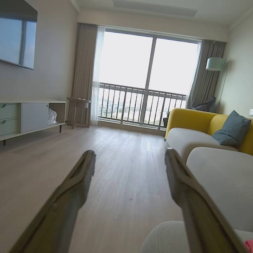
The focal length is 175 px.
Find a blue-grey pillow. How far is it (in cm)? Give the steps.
Location: (232, 131)
Opposite edges: (222, 144), (245, 117)
Size in the image = √((245 - 222)² + (144 - 117)²) = 35 px
Actual size ≈ 34.3 cm
Distance from the camera = focal length × actual size / size in the image = 175 × 34.3 / 35 = 171.5 cm
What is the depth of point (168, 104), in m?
3.774
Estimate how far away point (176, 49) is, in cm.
360.9
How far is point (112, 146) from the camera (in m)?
2.372
